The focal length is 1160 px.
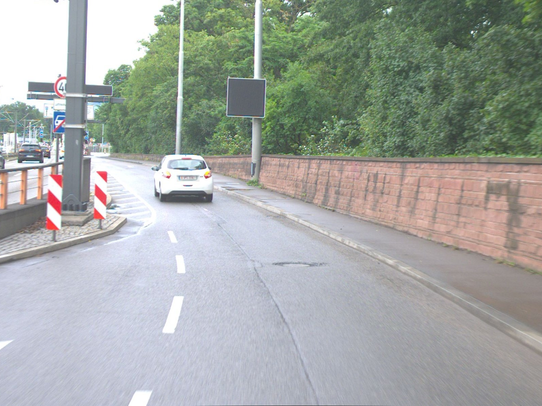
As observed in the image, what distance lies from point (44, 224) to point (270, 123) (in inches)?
974

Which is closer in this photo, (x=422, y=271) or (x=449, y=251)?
(x=422, y=271)

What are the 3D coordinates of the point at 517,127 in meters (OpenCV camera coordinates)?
(4.75, -1.45, 22.30)

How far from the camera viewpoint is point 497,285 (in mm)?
16233

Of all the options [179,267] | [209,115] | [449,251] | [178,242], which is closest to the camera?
[179,267]

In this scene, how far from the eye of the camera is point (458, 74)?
99.0 feet

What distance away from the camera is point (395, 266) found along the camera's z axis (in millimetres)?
18801

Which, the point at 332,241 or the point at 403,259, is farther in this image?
the point at 332,241

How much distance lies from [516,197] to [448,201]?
4064 millimetres

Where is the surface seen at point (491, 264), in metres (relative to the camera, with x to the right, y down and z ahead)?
(3.62, 1.01, 19.05)

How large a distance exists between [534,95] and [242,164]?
30.4 metres

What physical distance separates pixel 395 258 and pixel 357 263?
2.28 ft

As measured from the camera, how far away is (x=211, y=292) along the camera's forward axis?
1579 centimetres

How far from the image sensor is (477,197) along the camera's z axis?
801 inches

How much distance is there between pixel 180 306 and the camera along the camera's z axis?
14.4m

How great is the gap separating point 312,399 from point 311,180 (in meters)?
27.9

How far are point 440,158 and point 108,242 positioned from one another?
7.75m

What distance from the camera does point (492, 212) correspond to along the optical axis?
1932 cm

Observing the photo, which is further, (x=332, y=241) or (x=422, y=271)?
(x=332, y=241)

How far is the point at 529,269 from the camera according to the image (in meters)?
17.2

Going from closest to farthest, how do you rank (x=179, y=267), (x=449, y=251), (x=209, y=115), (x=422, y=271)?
(x=422, y=271), (x=179, y=267), (x=449, y=251), (x=209, y=115)

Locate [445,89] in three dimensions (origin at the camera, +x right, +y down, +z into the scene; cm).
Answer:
(391, -253, 2600)

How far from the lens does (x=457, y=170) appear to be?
21793mm
